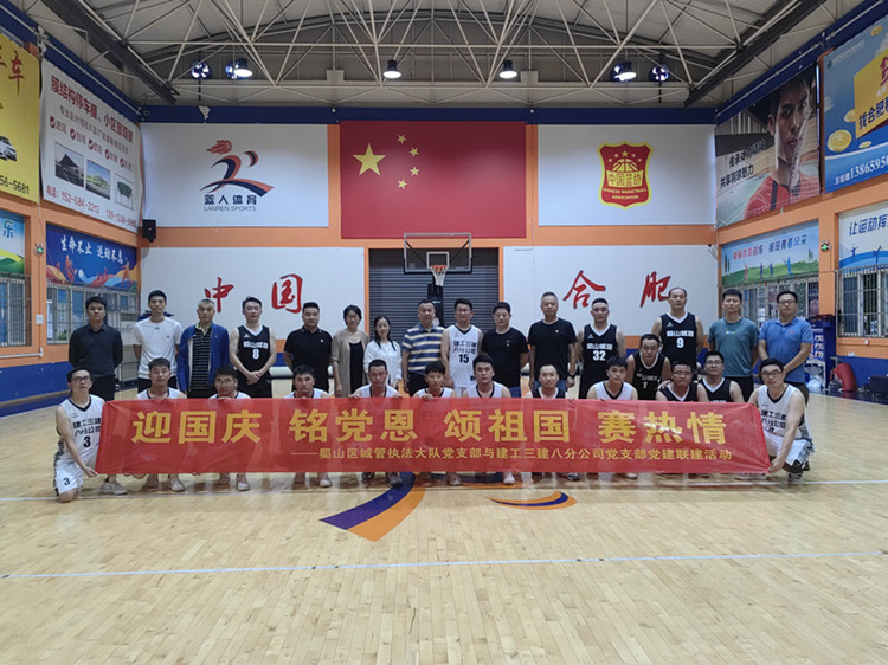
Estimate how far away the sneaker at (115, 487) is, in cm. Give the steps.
Opposite edges: (99, 489), (126, 489)
Real span across the line of sight: about 24.3 cm
Span in pixels = 126 - 99 = 27 px
Focal length: about 690 px
Depth = focal length * real span / span in pixels = 690 * 24.3 / 27 = 621.0 cm
